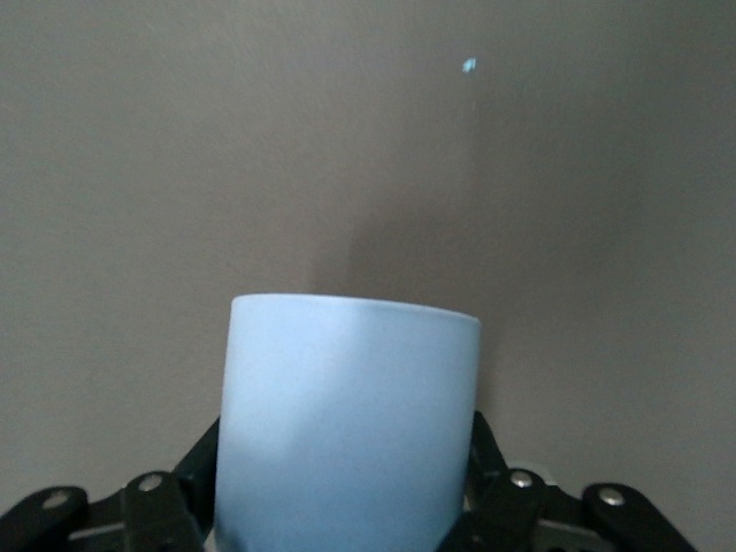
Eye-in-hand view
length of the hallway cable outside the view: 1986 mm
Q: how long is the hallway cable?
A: the hallway cable is 1986 mm long.
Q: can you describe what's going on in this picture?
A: a black gripper is holding a plain, pale blue-white cup-shaped object between its two fingers. behind it is a plain grey-brown surface with a soft shadow and one tiny light blue speck.
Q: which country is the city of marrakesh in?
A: marrakesh is in morocco.
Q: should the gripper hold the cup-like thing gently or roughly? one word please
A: gently
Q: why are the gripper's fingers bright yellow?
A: they're actually black.
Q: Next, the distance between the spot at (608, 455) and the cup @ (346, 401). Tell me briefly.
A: My estimate is 19.7 centimetres.
